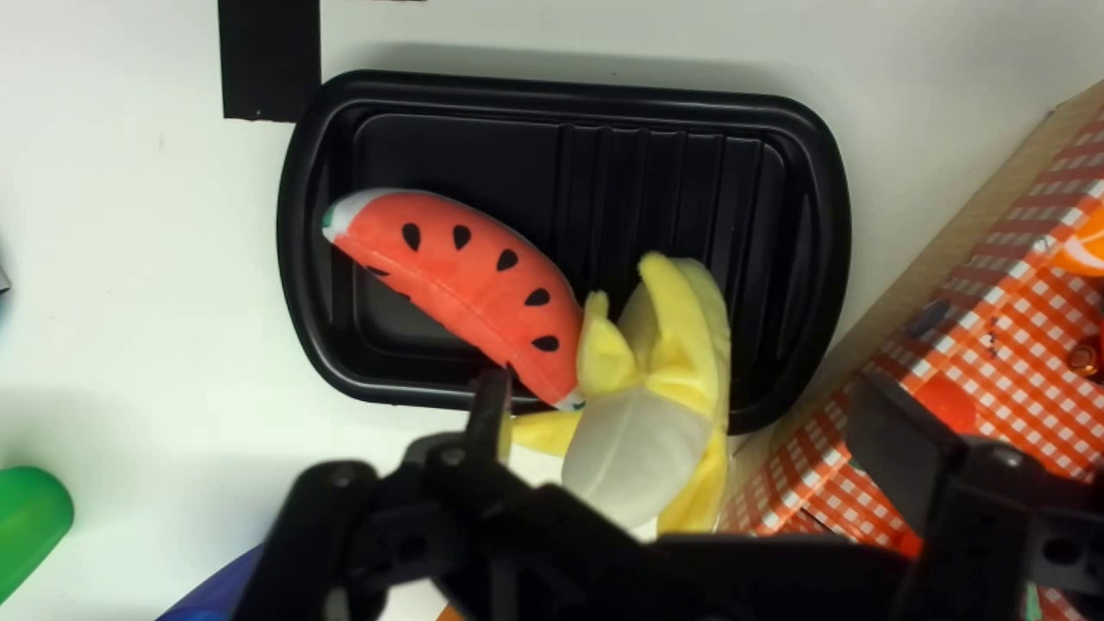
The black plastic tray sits 30 cm from the camera.
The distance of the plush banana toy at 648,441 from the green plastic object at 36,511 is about 34 cm.
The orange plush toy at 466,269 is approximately 5 cm in width.
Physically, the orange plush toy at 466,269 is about 12 cm in length.
